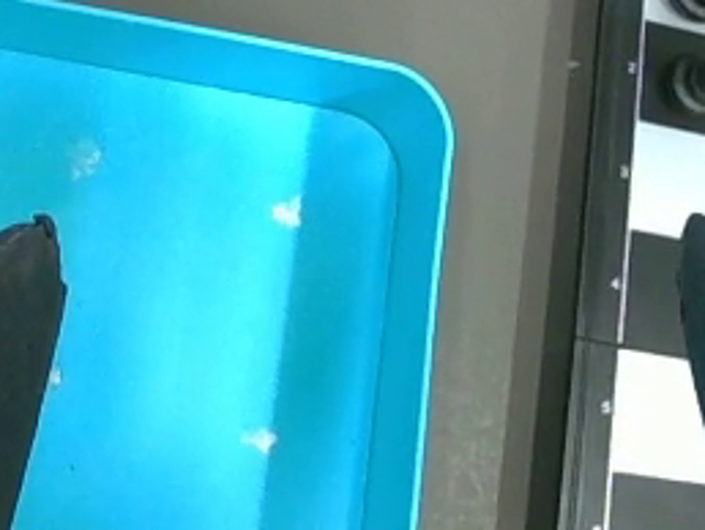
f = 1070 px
* **farthest of the surface at column 178, row 217 and the blue tray at pixel column 94, row 23:** the surface at column 178, row 217
* **camera depth of the surface at column 504, row 249:** 345 mm
* **depth to the surface at column 444, row 435:** 334 mm
* **the surface at column 651, row 501 distance from viewpoint:** 326 mm
* **camera-to-surface at column 304, row 173 distance:** 329 mm
* **distance from camera to the surface at column 613, row 449:** 325 mm
